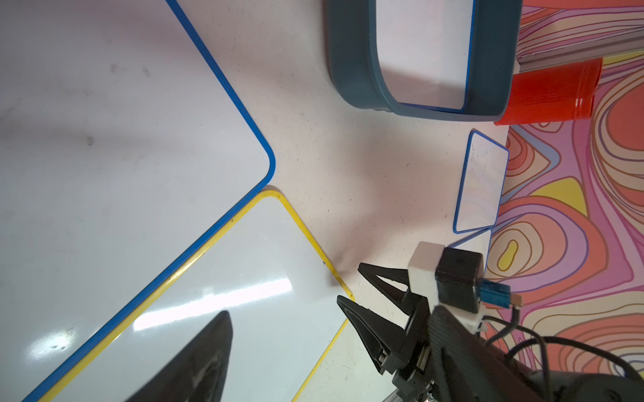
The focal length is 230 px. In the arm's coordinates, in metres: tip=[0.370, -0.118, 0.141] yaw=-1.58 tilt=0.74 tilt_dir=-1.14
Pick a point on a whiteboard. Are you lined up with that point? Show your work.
Whiteboard: pixel (135, 156)
Spot straight below the gripper: (228, 240)
Error right in the image ≈ -0.055 m
Error up in the image ≈ 0.067 m
Image right, in the arm's axes = (cos(yaw), sin(yaw)) = (cos(-1.58), sin(-1.58)) = (-0.009, -1.000)
Image up, in the arm's axes = (-sin(yaw), cos(yaw)) = (1.000, -0.009)
Move = error right · image right + error up · image up = -0.055 · (-0.009, -1.000) + 0.067 · (1.000, -0.009) = (0.067, 0.054) m
New position = tip + move = (0.370, -0.118) + (0.067, 0.054) = (0.437, -0.064) m
Distance to move = √(0.067² + 0.054²) = 0.086 m
Lined up (within 0.02 m)? 0.086 ≥ 0.02, so no
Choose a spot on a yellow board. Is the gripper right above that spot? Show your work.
Yellow board: pixel (269, 193)
Spot straight below the gripper: (228, 240)
Error right in the image ≈ 0.038 m
Error up in the image ≈ 0.034 m
Image right, in the arm's axes = (cos(yaw), sin(yaw)) = (cos(-1.58), sin(-1.58)) = (-0.009, -1.000)
Image up, in the arm's axes = (-sin(yaw), cos(yaw)) = (1.000, -0.009)
Move = error right · image right + error up · image up = 0.038 · (-0.009, -1.000) + 0.034 · (1.000, -0.009) = (0.034, -0.038) m
New position = tip + move = (0.370, -0.118) + (0.034, -0.038) = (0.404, -0.156) m
Distance to move = √(0.034² + (-0.038)²) = 0.051 m
Lined up (within 0.02 m)? 0.051 ≥ 0.02, so no
